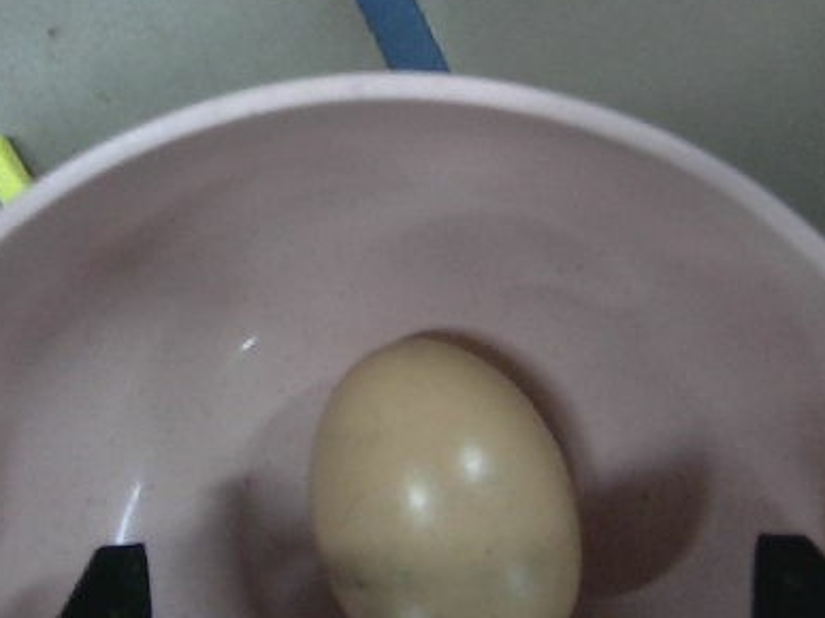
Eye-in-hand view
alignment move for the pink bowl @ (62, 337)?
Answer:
It needs 6.0 cm to the left and 3.8 cm up.
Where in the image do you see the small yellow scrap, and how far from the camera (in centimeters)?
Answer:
(1, 169), 18.2 cm
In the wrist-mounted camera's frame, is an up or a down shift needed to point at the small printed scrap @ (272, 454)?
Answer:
I can't tell, because I don't see any small printed scrap.
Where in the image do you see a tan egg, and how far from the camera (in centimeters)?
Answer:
(444, 514), 15.4 cm
